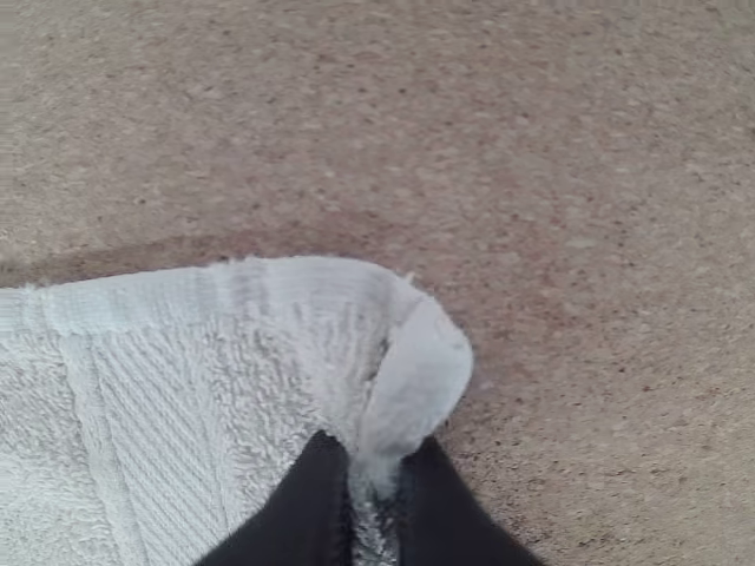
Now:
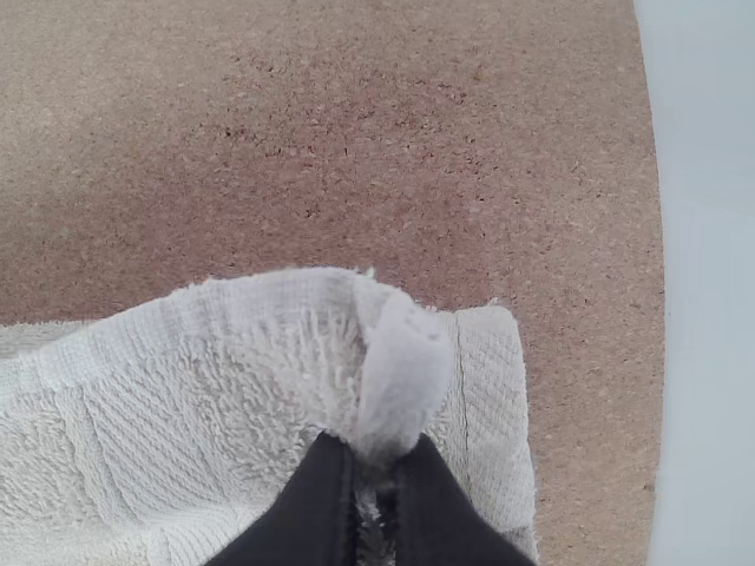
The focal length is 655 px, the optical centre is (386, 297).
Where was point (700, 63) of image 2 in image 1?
out of view
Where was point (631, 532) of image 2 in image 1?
out of view
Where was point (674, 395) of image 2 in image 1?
out of view
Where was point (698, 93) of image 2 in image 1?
out of view
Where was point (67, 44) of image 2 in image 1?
out of view
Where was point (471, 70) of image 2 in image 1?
[697, 431]
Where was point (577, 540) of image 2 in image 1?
out of view
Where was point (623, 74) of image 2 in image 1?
out of view
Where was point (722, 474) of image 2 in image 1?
out of view
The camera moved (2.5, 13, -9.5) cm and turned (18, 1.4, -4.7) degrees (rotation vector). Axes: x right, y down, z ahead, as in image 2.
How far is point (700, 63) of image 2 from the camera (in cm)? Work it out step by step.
Same point in image 1: out of view, so can't triangulate
Estimated depth ~ 19.1 cm
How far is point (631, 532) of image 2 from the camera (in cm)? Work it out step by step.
Same point in image 1: out of view, so can't triangulate
Estimated depth ~ 16.7 cm
